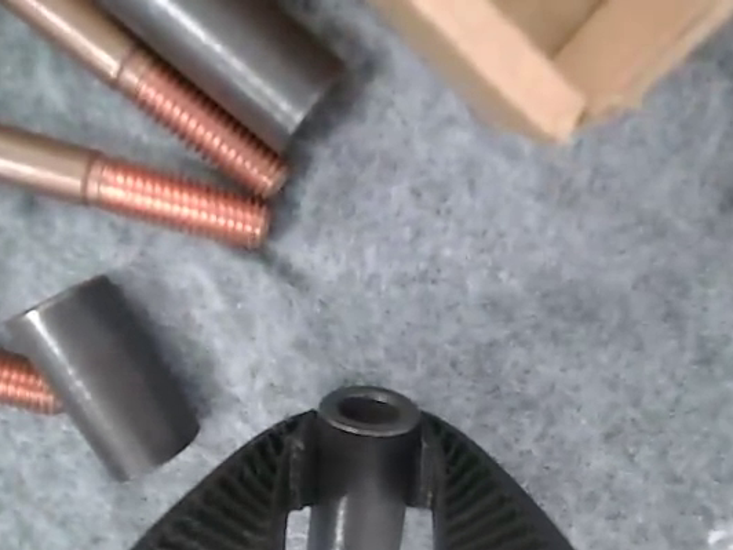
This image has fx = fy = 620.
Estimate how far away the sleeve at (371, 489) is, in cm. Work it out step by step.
True size ≈ 2.0 cm
Edge pixels: (312, 489), (418, 489)
Size in pixels = 418 − 312 = 106 px
Distance from the camera = focal length × true size ÷ size in pixels = 620 × 2.0 ÷ 106 = 11.7 cm
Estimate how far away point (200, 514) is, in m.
0.094
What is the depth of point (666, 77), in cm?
11.5
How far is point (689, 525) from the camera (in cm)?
14.1
